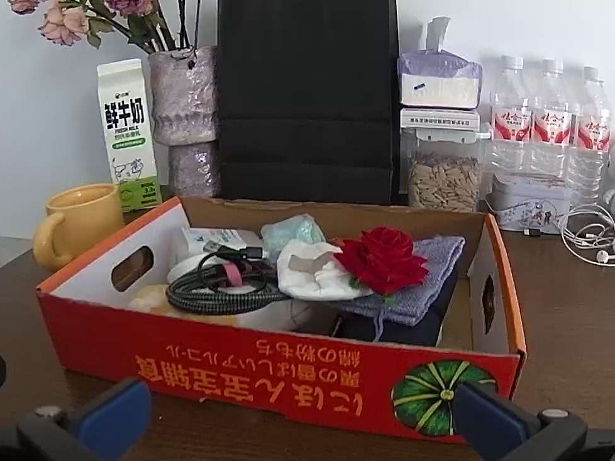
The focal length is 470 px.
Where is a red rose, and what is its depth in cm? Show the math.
Location: (381, 260)
Edge pixels: (369, 231), (394, 292)
Size in pixels = sqrt((394 - 369)**2 + (292 - 231)**2) = 66 px
Real size ~ 4.2 cm
Depth = focal length * real size / size in pixels = 470 * 4.2 / 66 = 29.9 cm
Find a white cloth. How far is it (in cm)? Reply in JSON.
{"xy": [328, 283], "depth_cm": 30.2}
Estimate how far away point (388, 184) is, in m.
0.611
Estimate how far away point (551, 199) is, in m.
0.537
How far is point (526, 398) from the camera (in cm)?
28.9
